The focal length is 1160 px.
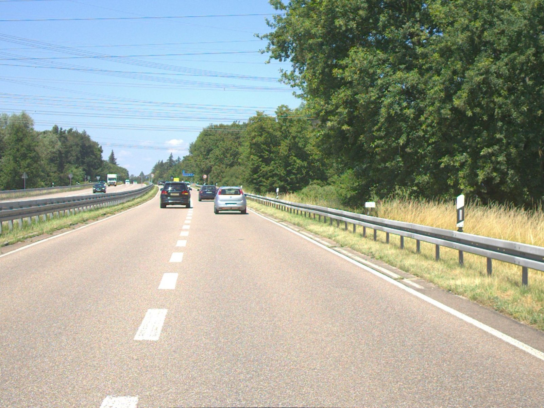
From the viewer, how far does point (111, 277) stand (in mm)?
19306

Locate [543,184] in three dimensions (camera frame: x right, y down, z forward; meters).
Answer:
(8.69, -0.62, 37.43)

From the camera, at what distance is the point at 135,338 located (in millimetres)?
11647

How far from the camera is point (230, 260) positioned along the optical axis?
23676 mm

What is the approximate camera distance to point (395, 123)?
135ft

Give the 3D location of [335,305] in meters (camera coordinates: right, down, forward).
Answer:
(0.81, 1.30, 15.00)

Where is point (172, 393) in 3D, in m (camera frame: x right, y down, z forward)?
(-0.74, 1.39, 8.60)

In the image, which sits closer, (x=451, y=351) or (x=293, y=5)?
(x=451, y=351)

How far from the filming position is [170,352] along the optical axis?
35.1 feet

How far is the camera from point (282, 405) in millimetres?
8187

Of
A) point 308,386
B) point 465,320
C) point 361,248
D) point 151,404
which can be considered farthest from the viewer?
point 361,248

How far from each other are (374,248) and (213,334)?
15.7 metres

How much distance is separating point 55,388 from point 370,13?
3443 centimetres

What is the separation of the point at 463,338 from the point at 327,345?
1.57 meters

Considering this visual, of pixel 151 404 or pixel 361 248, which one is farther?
pixel 361 248

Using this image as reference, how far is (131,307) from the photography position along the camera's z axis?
14656mm

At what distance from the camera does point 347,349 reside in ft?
36.1

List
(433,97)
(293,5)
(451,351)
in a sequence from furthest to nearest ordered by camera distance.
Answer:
(293,5) → (433,97) → (451,351)

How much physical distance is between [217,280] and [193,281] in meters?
0.39

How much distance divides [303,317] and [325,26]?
3066cm

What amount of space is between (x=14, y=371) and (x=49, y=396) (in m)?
1.23

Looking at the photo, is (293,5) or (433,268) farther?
(293,5)

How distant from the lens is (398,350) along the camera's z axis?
10875 mm
